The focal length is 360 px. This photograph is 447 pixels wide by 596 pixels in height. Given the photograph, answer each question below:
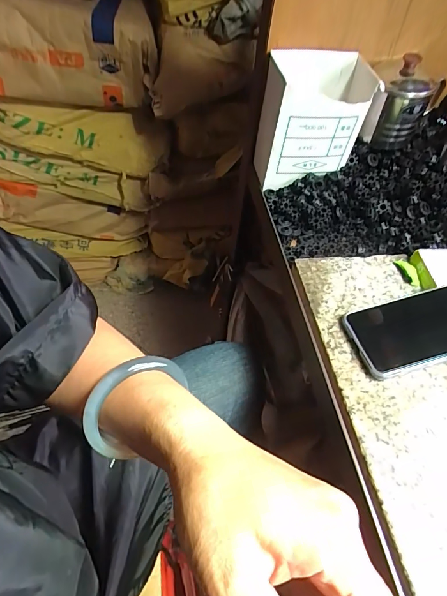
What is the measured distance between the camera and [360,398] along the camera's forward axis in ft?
1.058

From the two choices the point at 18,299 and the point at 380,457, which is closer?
the point at 18,299

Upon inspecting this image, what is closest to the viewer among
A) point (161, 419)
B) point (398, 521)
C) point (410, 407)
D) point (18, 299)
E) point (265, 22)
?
point (161, 419)

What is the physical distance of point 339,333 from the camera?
14.36 inches

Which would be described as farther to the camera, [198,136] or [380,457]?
[198,136]

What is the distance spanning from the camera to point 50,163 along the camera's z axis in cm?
101.5

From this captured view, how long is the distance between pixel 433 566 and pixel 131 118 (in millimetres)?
1048

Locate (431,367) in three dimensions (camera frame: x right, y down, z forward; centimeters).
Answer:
(19.8, 6.7, 34.6)

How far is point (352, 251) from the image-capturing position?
0.462m

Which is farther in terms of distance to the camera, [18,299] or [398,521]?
[398,521]

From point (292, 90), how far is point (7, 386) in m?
0.401

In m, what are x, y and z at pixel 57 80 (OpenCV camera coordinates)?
(-0.372, -0.488, 0.816)

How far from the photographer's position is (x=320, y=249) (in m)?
0.464

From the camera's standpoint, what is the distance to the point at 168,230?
4.140 ft

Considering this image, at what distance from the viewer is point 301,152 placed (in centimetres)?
48.2

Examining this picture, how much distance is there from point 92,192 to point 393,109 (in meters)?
0.868

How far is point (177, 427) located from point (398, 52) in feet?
1.789

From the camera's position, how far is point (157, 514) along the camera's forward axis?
16.41 inches

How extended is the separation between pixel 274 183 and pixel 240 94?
456 mm

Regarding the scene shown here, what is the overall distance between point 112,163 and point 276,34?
0.676m

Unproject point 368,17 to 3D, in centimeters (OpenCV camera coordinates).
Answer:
(17.5, -33.9, 43.9)

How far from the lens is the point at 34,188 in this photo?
1.077 m

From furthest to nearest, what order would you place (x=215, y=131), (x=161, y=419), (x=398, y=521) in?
(x=215, y=131)
(x=398, y=521)
(x=161, y=419)
